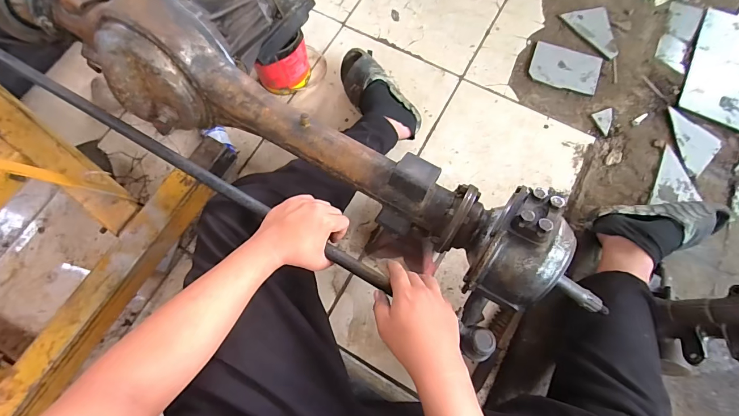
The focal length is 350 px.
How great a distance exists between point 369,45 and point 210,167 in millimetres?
574

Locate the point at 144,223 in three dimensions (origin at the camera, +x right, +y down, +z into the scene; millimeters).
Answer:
(-467, 32, 722)

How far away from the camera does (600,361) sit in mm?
551

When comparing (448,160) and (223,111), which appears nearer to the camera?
(223,111)

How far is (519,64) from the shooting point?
0.963m

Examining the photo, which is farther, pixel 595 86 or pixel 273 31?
pixel 595 86

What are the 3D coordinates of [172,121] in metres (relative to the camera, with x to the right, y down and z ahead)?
(-0.369, -0.163, 0.654)

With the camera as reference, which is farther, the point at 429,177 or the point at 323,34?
the point at 323,34

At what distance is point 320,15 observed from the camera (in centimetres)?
102.0

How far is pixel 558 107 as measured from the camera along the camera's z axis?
3.073 ft

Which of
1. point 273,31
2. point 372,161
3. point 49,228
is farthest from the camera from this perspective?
point 49,228

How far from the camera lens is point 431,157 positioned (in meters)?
0.929

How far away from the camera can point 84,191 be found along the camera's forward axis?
0.730 meters

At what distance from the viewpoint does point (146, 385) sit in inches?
14.55

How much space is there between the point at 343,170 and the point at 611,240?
1.916 feet

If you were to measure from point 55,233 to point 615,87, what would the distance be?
4.893 ft

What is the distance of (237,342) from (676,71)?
121.6 centimetres

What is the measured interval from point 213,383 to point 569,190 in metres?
0.861

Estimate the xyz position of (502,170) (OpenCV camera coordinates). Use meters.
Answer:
(0.344, -0.096, 0.901)

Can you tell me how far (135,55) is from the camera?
1.821 feet

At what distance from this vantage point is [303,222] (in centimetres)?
51.2

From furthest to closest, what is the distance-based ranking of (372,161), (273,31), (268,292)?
(273,31), (372,161), (268,292)

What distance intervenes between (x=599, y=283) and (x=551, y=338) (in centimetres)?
15.2
